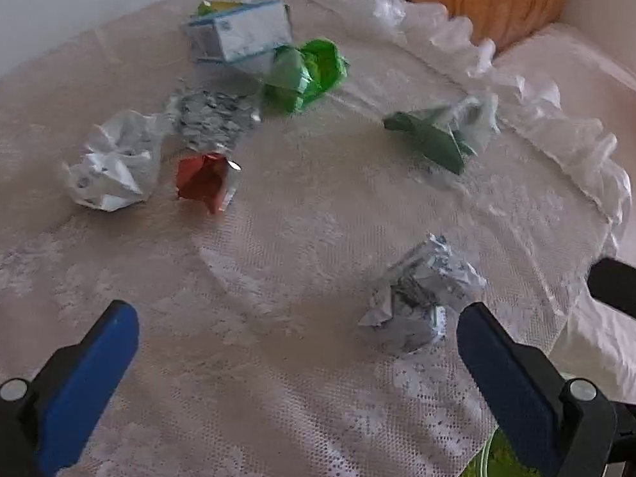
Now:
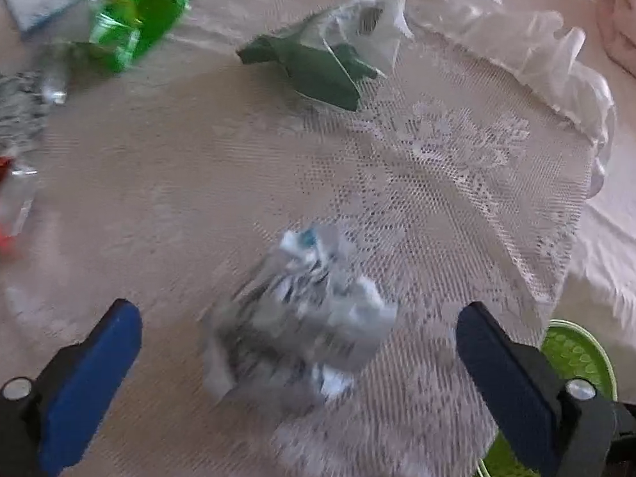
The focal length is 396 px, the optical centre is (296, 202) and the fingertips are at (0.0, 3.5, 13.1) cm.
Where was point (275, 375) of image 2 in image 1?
[413, 314]
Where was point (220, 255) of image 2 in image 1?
[365, 253]
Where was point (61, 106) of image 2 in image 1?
[252, 128]
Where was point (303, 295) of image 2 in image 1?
[441, 265]
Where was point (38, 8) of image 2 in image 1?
[239, 48]
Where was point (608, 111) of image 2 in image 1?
[624, 199]
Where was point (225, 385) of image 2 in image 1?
[385, 317]
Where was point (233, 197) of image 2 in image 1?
[376, 217]
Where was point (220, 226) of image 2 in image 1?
[366, 233]
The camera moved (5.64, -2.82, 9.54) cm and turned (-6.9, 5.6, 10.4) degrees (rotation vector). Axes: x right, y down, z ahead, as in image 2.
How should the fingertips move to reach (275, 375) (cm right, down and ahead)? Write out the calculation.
In image 1: (413, 314)
Lens distortion: small
With the camera's turn undone = (413, 314) rotated by (6.9, -5.6, -10.4) degrees = (383, 244)
Parallax in y = 244 − 375 = -131 px
Pixels from centre = 244 − 202 = 42 px
Depth = (focal length × move down − pixels from centre × move ahead) / parallax = (396 × (-2.82) − 42 × 9.54) / (-131) = (-1116.72 − 400.68) / (-131) = -1517.4 / (-131) = 11.6 cm
Right of the camera ≈ -0.7 cm
Down from the camera ≈ 5.5 cm
Offset = (right, down, depth) − fingertips = (-0.7, 5.5, 11.6) − (0.0, 3.5, 13.1) = (-0.7, 2.0, -1.5) cm
Between the fingers? maybe
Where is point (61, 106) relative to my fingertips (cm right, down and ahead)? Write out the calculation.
In image 1: (252, 128)
Lens distortion: too large to triangulate
Estimated depth ≈ 20.6 cm
Right of the camera ≈ -14.4 cm
Down from the camera ≈ -5.9 cm
Offset = (right, down, depth) − fingertips = (-14.4, -5.9, 20.6) − (0.0, 3.5, 13.1) = (-14.4, -9.4, 7.5) cm
Between the fingers? no
